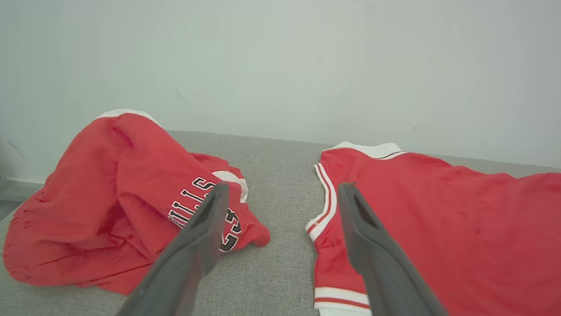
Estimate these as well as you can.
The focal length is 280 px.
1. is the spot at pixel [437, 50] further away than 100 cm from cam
no
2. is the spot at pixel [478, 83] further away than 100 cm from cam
no
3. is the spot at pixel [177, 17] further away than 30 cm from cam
yes
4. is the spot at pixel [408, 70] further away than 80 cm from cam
no
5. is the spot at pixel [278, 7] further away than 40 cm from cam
yes
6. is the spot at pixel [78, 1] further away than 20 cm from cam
yes
